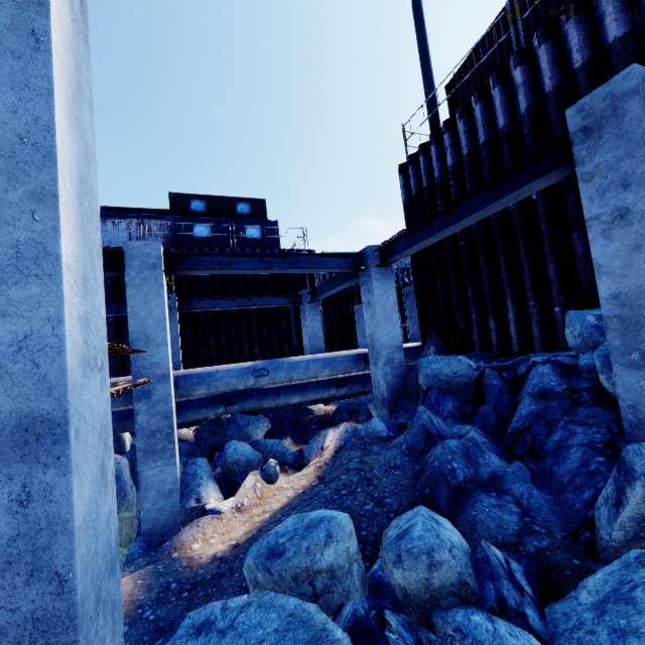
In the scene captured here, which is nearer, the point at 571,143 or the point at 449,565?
the point at 449,565

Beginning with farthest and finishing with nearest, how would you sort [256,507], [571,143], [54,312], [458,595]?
[256,507] → [571,143] → [458,595] → [54,312]

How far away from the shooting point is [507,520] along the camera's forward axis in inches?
122

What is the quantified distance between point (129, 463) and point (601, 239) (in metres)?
8.95

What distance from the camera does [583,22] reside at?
215 inches

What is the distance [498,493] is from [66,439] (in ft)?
12.7

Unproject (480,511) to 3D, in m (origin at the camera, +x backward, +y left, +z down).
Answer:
(-3.25, -1.59, 1.90)

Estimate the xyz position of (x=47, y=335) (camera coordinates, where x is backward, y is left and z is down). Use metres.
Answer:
(-1.16, 0.99, 0.05)

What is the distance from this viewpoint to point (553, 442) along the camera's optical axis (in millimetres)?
3852

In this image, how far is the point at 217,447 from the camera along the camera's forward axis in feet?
28.1

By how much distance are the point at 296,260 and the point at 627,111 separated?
545cm

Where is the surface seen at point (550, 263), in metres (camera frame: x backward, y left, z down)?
(-6.15, -4.35, -1.12)

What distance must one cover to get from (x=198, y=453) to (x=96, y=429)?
816 cm

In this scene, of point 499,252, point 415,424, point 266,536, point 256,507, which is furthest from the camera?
point 499,252

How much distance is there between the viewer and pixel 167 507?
553 cm

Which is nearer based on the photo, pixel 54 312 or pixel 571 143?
pixel 54 312

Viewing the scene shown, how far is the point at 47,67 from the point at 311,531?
118 inches

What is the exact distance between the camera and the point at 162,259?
6.12 meters

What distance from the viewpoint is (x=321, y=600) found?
2.25 metres

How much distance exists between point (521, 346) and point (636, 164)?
14.8ft

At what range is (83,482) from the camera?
48.8 inches

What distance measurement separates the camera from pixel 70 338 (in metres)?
1.22
